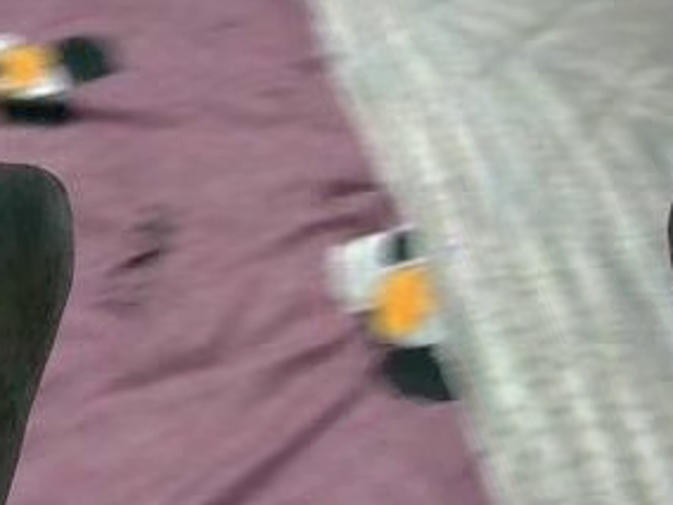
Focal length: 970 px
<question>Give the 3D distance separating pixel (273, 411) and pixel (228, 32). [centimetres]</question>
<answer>34.9 centimetres</answer>
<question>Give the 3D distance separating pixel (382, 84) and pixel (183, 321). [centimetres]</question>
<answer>29.5 centimetres</answer>
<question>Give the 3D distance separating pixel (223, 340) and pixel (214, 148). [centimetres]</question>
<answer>16.1 centimetres</answer>
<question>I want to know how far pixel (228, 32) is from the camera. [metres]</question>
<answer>0.716 metres</answer>
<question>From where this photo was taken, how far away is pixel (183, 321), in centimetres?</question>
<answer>50.1 centimetres</answer>
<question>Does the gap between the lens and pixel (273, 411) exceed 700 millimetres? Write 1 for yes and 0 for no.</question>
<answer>0</answer>
